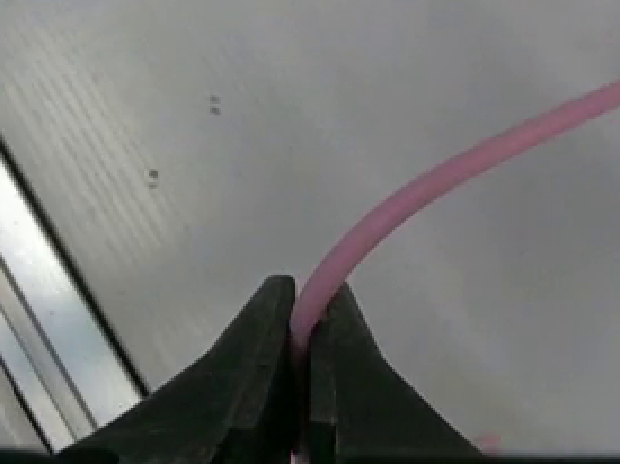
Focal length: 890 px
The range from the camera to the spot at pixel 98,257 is 359 mm.
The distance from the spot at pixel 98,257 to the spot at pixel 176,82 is 83 mm.
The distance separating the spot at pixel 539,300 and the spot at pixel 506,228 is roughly 35 mm.
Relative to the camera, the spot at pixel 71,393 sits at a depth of 345 mm.
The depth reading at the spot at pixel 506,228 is 394 mm.
